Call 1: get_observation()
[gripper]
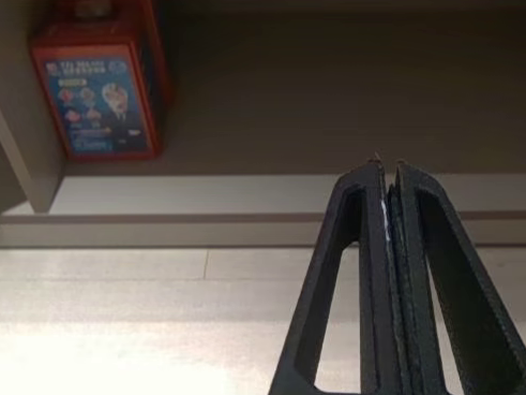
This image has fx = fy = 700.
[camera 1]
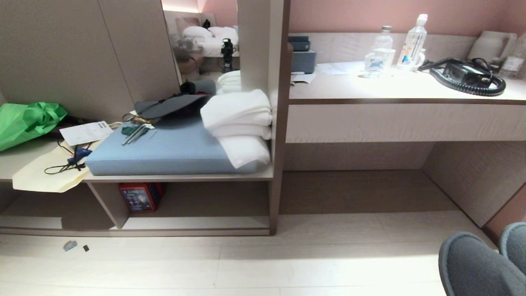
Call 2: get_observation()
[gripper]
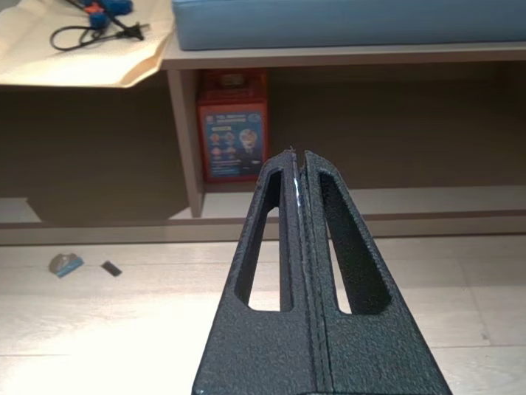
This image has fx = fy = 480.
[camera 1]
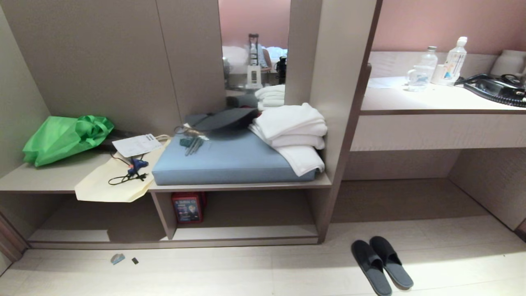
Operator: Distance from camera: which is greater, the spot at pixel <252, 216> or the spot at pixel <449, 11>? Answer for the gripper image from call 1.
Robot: The spot at pixel <449, 11>.
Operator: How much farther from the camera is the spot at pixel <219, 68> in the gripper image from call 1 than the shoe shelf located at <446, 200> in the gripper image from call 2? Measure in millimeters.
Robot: 181mm.
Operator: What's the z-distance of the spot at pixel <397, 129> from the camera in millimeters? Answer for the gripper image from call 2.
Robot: Roughly 1158mm.
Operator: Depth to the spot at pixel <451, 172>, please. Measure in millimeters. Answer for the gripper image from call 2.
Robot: Roughly 1050mm.
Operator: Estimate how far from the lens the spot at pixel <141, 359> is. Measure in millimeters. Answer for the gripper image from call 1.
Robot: Roughly 897mm.
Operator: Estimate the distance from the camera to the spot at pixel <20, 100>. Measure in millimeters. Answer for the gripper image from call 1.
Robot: Roughly 912mm.
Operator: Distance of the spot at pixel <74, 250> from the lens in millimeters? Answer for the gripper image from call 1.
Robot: Roughly 1031mm.
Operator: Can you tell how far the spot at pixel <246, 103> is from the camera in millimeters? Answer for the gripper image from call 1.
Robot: Roughly 1107mm.
